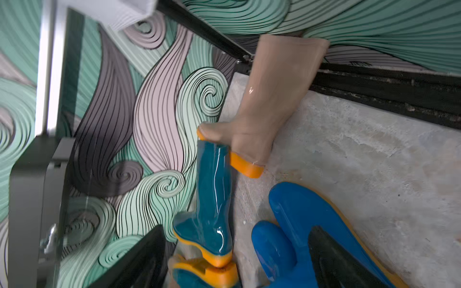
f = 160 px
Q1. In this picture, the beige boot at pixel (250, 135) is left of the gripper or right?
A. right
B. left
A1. A

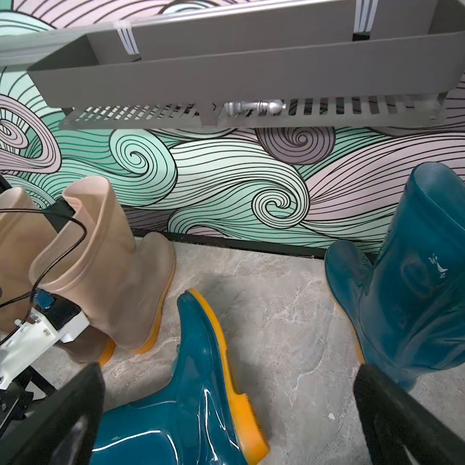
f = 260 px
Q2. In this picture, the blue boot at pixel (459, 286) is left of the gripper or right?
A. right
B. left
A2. A

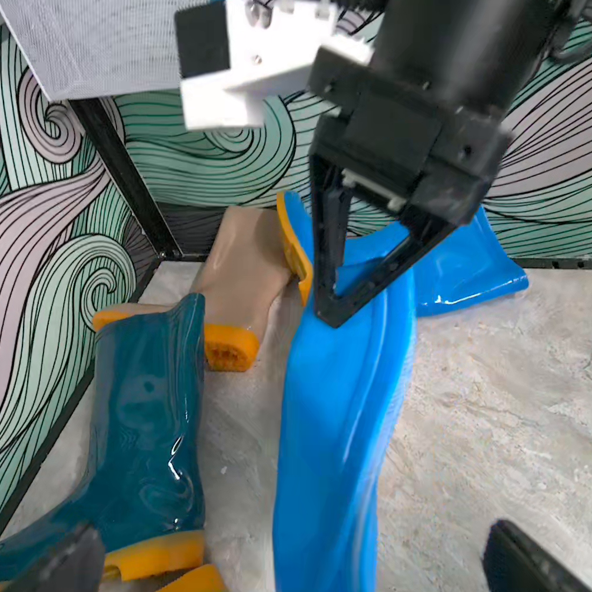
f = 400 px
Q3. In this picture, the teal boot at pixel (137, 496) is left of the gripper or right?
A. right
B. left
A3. B

